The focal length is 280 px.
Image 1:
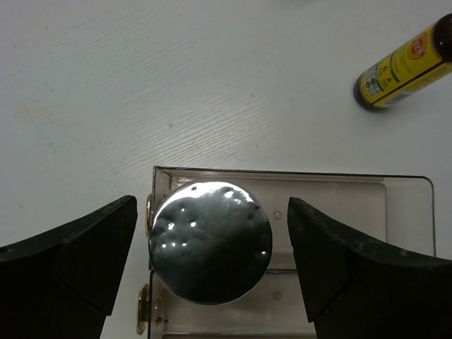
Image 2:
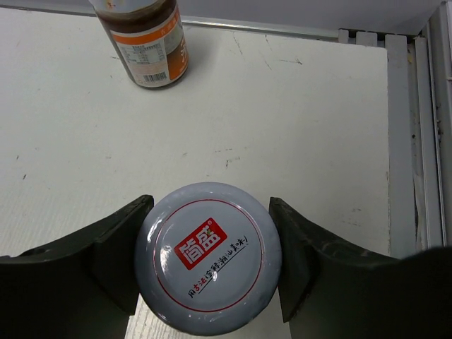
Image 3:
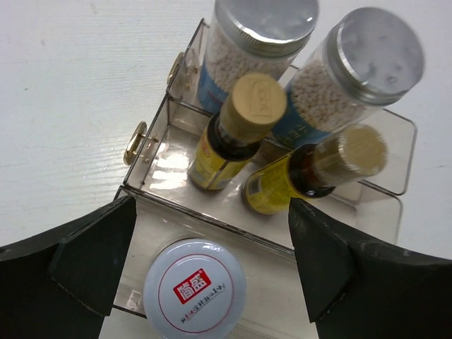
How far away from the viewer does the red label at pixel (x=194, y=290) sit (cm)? 16
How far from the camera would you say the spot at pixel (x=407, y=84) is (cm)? 15
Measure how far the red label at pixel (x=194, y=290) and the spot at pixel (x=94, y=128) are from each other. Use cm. 19
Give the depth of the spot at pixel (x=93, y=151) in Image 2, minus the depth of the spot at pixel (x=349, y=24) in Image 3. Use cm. 9
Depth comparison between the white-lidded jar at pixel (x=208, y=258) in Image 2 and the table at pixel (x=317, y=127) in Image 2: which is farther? table
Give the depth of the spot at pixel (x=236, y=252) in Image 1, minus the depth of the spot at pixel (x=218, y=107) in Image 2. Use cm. -13
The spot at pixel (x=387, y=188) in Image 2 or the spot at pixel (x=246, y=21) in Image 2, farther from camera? spot at pixel (x=246, y=21) in Image 2
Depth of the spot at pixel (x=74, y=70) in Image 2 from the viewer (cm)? 28
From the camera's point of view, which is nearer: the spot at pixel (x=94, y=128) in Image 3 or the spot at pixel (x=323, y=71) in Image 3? spot at pixel (x=323, y=71) in Image 3
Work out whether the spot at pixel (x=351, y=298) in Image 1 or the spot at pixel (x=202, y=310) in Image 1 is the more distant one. spot at pixel (x=202, y=310) in Image 1
